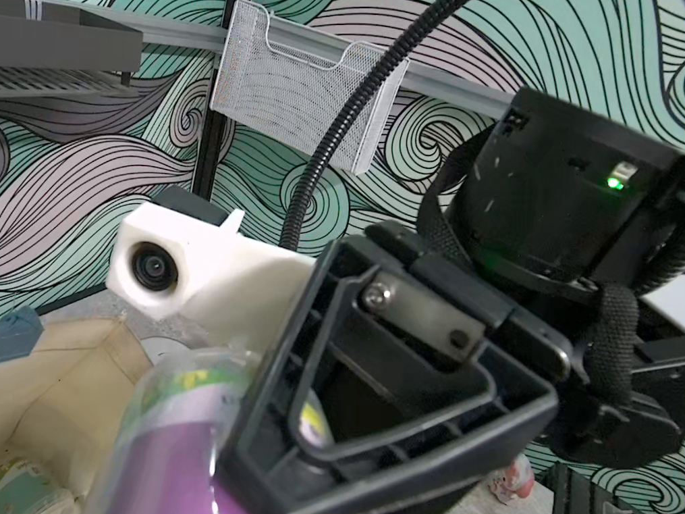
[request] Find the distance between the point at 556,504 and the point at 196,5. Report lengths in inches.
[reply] 33.7 in
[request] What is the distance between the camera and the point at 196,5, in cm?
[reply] 71.1 cm
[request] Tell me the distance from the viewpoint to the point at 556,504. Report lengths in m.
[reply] 0.686 m
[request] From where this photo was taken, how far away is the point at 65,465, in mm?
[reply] 352 mm
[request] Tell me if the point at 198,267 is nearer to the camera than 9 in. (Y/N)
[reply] Y
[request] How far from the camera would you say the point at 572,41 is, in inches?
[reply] 25.5 in
